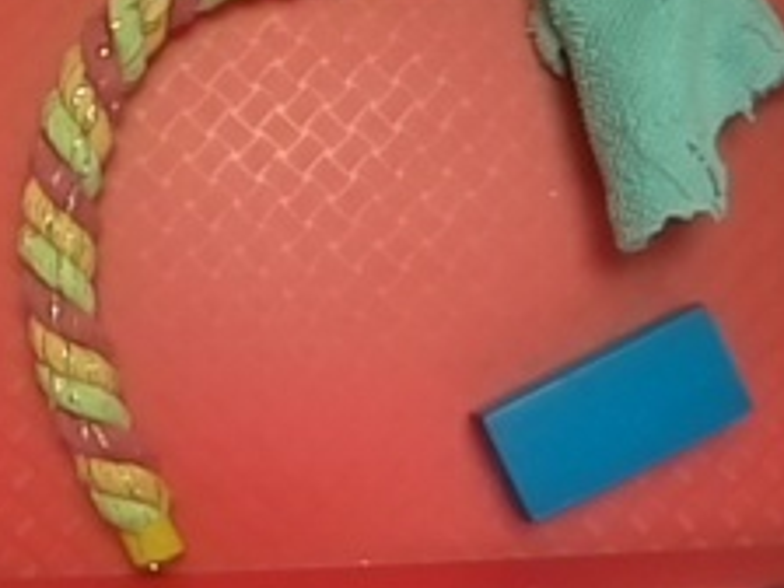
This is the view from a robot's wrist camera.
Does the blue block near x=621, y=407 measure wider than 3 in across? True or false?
False
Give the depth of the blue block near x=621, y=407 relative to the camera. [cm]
Approx. 27.3 cm
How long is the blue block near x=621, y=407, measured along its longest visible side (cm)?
Approx. 6.3 cm
